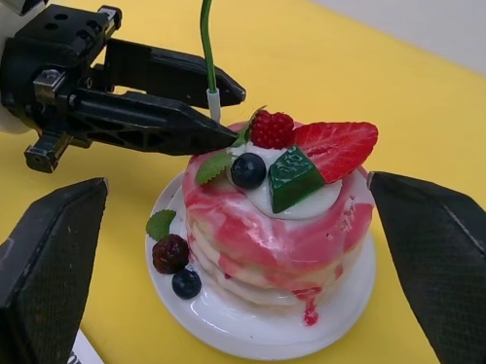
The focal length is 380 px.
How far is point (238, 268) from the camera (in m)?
0.17
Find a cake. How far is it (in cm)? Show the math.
Pixel: (278, 207)
Opposite edges: (185, 205), (368, 227)
Span in pixels = √((368 − 185)² + (227 − 205)²) = 184 px
Physical span ≈ 8.1 cm
Distance = focal length × physical span ÷ span in pixels = 380 × 8.1 ÷ 184 = 16.7 cm
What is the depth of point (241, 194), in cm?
16.3
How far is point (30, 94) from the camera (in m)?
0.17
